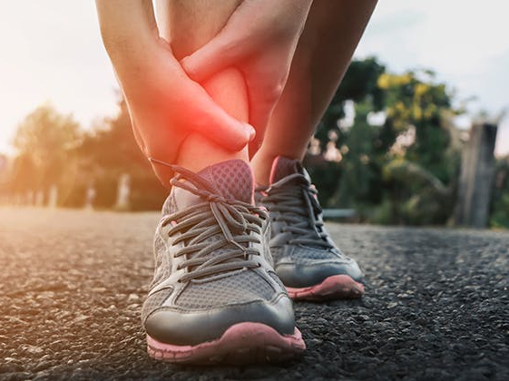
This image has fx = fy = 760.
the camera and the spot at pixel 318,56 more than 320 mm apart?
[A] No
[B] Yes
B
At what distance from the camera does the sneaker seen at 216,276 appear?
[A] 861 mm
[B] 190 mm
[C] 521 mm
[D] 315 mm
C
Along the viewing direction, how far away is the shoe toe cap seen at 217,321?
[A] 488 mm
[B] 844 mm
A
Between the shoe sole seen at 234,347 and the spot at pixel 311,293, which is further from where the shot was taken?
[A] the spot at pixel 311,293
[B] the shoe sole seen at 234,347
A
